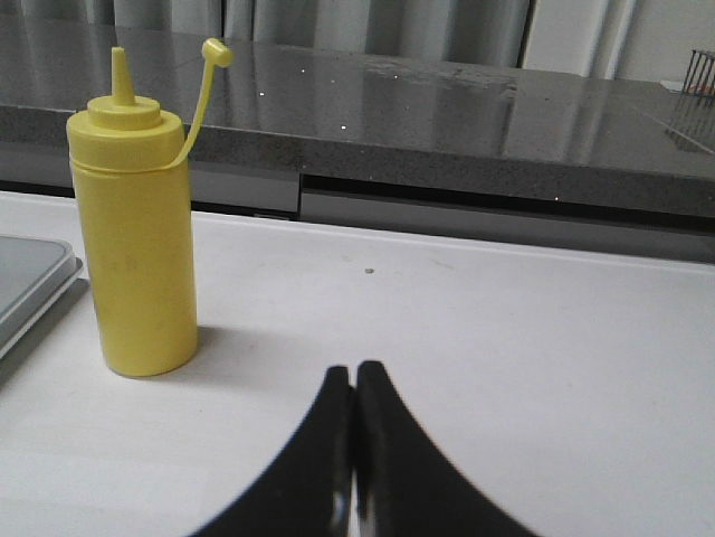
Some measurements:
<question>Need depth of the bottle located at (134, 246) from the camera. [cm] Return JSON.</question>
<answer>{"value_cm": 31.8}</answer>
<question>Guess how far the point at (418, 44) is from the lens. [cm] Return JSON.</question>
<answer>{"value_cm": 110.3}</answer>
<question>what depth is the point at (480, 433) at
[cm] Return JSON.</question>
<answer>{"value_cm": 34.7}</answer>
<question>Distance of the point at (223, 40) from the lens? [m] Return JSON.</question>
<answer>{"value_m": 1.044}</answer>
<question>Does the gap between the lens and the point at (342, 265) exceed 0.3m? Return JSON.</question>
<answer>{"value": true}</answer>
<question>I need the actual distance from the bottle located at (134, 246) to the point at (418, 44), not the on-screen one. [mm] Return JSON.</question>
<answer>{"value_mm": 924}</answer>
